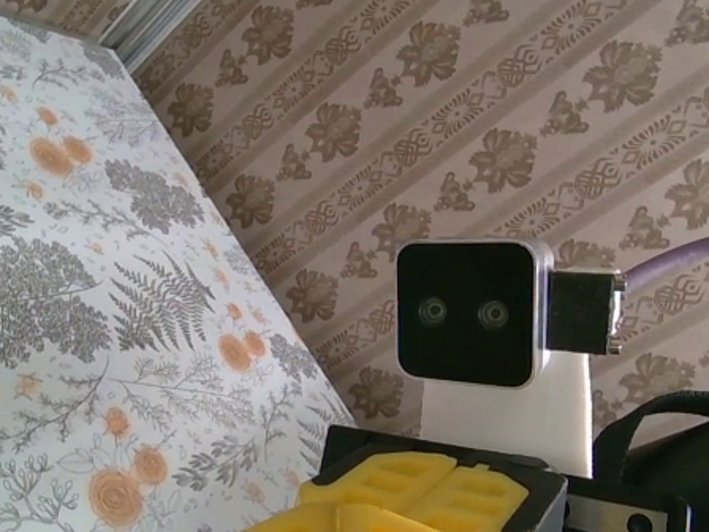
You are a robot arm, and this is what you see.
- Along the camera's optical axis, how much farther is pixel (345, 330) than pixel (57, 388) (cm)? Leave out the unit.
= 34.9
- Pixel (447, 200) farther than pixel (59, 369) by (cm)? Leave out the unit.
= 28.6
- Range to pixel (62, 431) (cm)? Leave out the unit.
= 37.9
